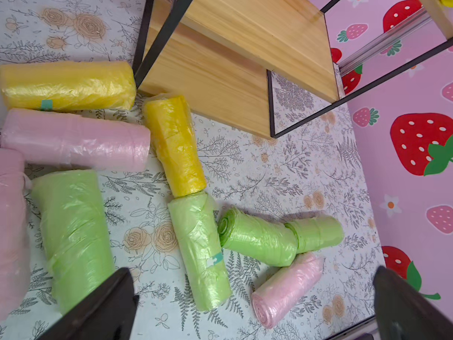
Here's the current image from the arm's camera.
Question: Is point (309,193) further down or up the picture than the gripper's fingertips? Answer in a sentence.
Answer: Point (309,193) is further up in the picture.

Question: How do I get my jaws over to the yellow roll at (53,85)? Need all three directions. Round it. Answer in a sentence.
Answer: Move 0.23m left, 0.01m up and 0.21m forward.

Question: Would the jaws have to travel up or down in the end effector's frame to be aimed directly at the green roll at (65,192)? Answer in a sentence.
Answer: The gripper should go down.

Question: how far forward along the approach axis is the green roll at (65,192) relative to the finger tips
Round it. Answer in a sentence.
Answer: I'd say 0.14m.

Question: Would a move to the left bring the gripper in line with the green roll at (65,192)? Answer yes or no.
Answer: yes

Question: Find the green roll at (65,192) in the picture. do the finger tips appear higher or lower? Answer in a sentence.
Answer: The finger tips are lower in the picture.

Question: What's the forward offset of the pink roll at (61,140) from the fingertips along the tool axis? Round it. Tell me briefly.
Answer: Roughly 0.18m ahead of the tips.

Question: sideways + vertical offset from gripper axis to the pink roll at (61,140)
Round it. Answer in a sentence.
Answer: Go 0.21m left and 0.04m down.

